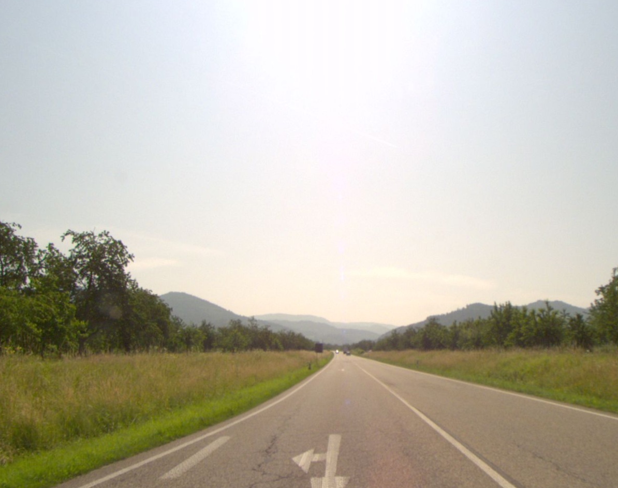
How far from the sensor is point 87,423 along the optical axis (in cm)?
955

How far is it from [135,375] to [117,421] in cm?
406

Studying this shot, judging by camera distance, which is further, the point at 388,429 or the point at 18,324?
the point at 18,324

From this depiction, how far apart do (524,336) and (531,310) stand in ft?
9.85

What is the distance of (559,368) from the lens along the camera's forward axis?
19305mm

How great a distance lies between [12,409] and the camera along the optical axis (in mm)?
8344

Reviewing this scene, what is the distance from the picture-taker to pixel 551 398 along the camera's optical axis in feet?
45.1

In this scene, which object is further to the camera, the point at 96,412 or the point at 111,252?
the point at 111,252

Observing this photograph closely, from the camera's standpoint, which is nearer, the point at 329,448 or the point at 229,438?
the point at 329,448

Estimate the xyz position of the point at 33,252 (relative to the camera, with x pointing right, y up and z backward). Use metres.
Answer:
(-21.19, -1.07, -39.41)

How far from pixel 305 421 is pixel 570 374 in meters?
13.1

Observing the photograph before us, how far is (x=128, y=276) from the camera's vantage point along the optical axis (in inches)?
1453

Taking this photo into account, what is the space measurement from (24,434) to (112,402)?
2742 millimetres

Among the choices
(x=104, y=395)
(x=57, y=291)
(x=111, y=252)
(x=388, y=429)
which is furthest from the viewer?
(x=111, y=252)

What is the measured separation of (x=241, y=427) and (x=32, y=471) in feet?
15.1

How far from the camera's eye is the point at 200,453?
303 inches

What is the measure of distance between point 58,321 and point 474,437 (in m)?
24.6

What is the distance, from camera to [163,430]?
9597mm

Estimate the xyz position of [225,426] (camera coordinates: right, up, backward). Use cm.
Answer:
(-195, -429, -1068)

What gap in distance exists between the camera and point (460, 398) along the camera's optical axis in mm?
15186

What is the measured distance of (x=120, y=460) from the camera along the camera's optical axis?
7190 mm

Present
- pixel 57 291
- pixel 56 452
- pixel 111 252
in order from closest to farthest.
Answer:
pixel 56 452
pixel 57 291
pixel 111 252

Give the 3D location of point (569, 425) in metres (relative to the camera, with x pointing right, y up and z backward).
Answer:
(5.70, -3.88, -9.25)
